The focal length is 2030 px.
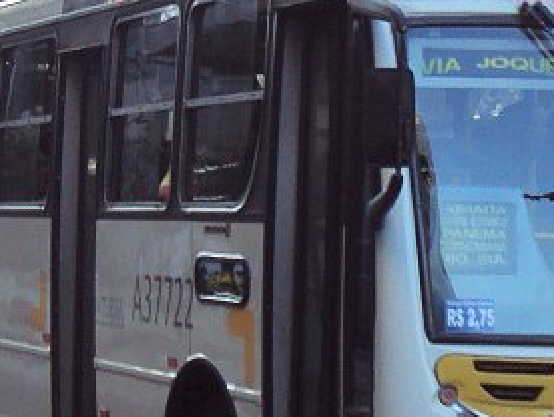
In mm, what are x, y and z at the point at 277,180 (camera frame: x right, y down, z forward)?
(5, -122, 8956)

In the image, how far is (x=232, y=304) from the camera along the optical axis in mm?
9379

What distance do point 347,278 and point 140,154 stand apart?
2.81 m

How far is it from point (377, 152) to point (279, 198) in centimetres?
139

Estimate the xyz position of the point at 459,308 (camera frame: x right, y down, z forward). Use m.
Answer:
(0.70, 0.38, 7.83)

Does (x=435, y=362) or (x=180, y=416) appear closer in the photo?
(x=435, y=362)

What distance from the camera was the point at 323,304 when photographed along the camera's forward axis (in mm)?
8511

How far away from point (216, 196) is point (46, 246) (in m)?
2.69

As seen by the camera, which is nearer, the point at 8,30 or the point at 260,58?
the point at 260,58

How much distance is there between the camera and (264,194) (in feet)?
29.7

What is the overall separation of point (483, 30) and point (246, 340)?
1988 millimetres

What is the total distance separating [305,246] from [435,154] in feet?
3.47

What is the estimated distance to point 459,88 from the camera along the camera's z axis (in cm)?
798

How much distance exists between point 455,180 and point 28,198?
5.08m

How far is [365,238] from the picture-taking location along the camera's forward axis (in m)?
7.97

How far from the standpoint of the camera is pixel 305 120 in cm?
891

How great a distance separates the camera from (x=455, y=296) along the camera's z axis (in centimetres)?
784

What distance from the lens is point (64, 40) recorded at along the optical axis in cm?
1199

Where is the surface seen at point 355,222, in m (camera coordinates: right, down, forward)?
(0.31, 0.06, 8.09)

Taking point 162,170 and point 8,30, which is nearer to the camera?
point 162,170

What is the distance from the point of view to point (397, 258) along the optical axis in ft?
25.8

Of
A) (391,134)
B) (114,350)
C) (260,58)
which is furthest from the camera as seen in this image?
(114,350)

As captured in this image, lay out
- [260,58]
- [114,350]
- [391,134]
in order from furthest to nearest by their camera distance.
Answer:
[114,350], [260,58], [391,134]
